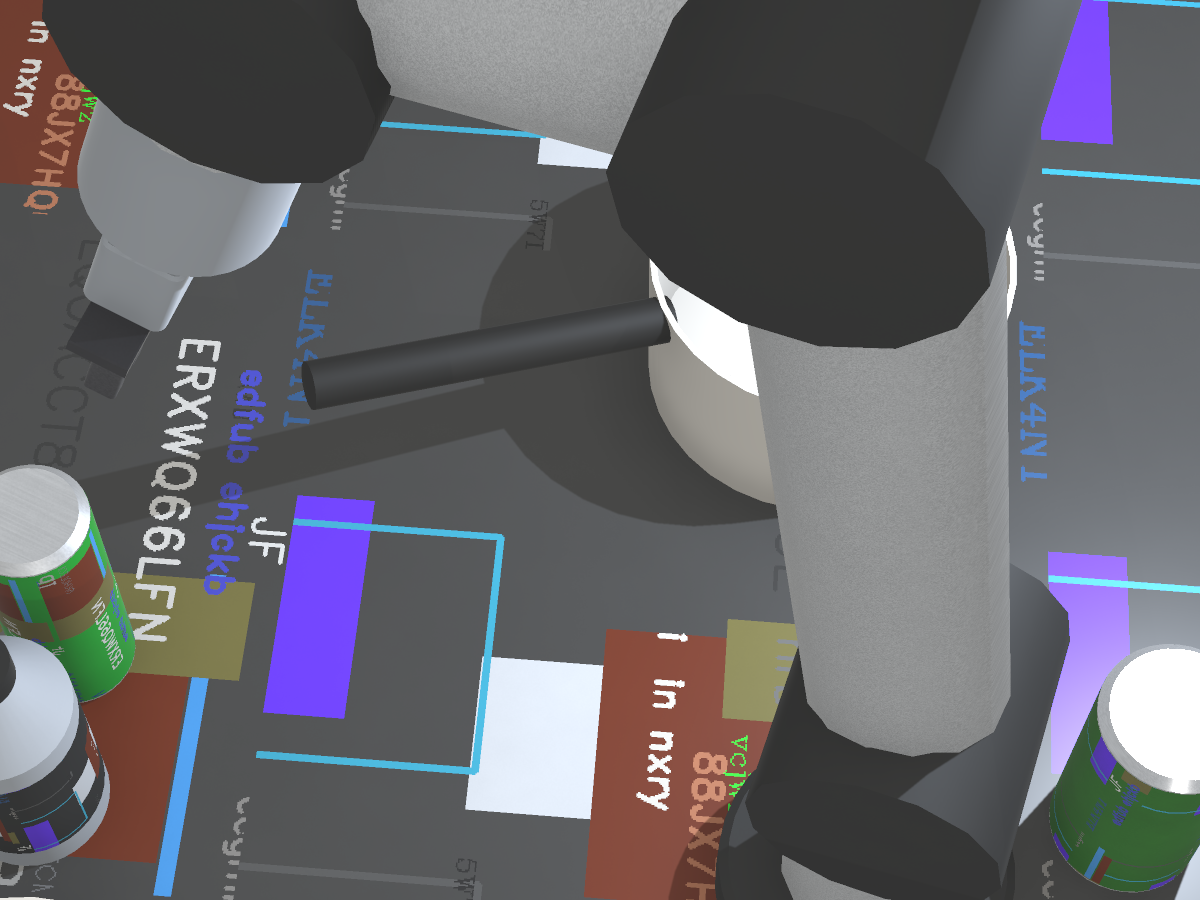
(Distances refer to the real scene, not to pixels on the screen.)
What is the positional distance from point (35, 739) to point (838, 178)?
54.4 cm

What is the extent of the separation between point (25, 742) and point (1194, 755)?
1.546ft

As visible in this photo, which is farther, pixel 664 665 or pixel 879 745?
pixel 664 665

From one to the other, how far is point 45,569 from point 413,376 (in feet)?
0.594

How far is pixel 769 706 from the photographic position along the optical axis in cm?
112.5

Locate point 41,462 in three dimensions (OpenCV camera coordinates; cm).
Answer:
(-26.9, 0.6, 118.4)

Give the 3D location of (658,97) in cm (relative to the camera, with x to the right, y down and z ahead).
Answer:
(1.4, -8.3, 57.9)

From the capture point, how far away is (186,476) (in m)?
1.181

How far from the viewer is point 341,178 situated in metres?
1.271

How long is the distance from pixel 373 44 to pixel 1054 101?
72.7 centimetres

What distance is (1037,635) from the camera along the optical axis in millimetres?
906

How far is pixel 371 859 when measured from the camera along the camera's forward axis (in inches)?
42.73

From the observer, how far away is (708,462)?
46.34 inches

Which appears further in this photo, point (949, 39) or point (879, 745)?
point (879, 745)

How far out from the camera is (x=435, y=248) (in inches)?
49.20

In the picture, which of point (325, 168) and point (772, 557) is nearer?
point (325, 168)

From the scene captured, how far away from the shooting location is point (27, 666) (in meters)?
1.004
